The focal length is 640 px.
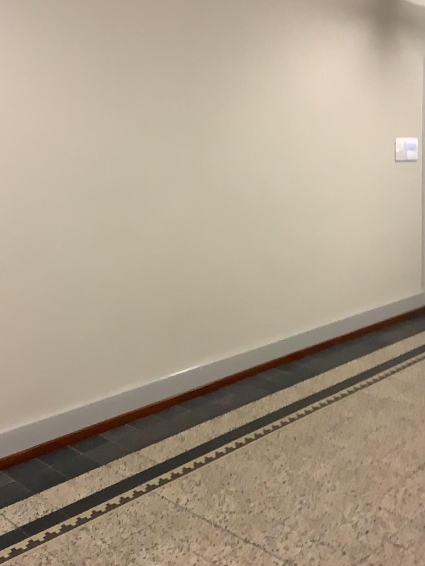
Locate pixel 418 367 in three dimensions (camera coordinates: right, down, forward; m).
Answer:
(1.51, 0.62, 4.78)

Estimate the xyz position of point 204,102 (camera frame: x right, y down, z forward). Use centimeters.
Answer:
(-5, -121, 422)

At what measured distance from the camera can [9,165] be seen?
10.7ft

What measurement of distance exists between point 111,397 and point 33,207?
1258mm

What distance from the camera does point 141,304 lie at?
13.2 ft

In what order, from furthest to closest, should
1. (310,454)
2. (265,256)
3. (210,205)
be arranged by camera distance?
(265,256)
(210,205)
(310,454)

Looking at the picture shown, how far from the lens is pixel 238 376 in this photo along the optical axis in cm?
475

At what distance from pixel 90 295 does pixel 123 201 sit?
60 centimetres

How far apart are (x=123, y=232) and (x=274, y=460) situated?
1.57 metres

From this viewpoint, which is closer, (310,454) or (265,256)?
(310,454)

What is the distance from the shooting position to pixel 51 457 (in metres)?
3.46

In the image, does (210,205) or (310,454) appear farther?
(210,205)

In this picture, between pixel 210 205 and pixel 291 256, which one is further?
pixel 291 256

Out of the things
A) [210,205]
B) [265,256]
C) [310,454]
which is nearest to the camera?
[310,454]

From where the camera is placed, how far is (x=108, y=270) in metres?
3.81

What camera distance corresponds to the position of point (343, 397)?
4.29 m

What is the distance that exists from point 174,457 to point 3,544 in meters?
1.02

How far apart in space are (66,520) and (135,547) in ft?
1.24

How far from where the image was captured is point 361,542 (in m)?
2.69

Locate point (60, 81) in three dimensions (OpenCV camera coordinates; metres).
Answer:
(-0.83, -1.10, 3.43)

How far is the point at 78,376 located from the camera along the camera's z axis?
12.3ft

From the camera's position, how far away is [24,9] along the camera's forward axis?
127 inches

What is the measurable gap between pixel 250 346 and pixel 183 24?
2309 mm
